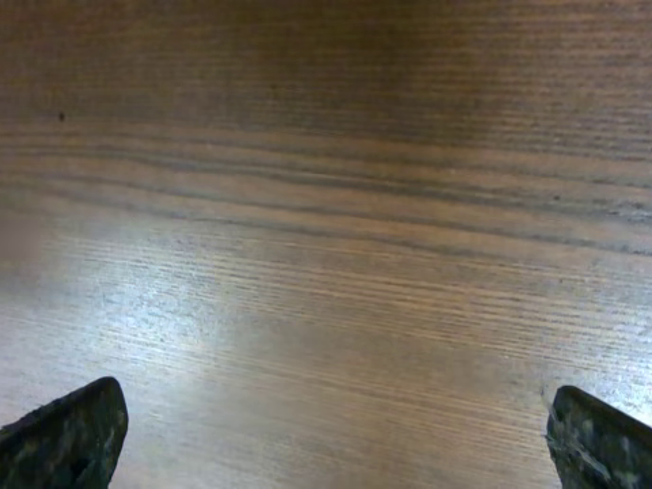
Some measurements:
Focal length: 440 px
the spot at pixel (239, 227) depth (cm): 18
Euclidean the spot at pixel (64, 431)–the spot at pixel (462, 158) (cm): 12
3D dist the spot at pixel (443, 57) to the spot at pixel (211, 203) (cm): 10
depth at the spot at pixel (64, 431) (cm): 8
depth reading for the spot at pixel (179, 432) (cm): 24
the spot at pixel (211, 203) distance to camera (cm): 18
